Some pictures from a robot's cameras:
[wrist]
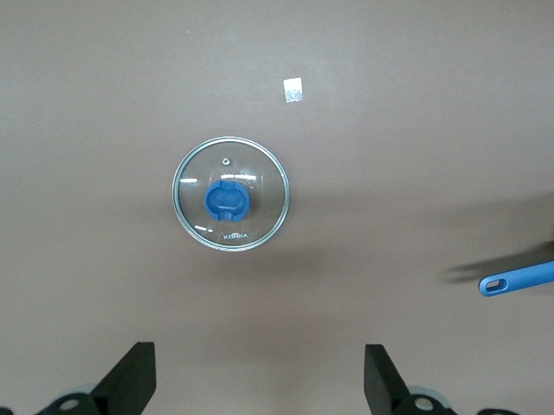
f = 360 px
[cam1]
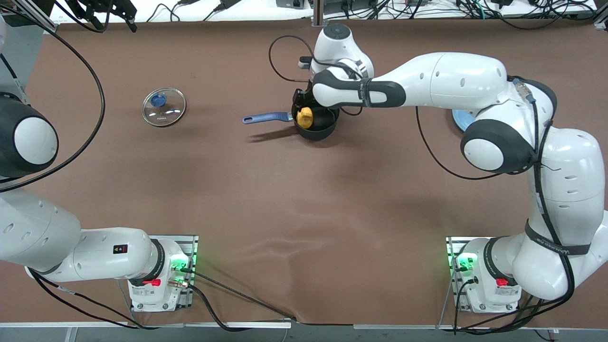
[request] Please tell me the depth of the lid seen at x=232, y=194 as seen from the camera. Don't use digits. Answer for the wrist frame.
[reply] Four hundred seventy-seven millimetres
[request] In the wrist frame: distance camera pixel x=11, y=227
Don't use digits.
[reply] Five hundred thirty-eight millimetres
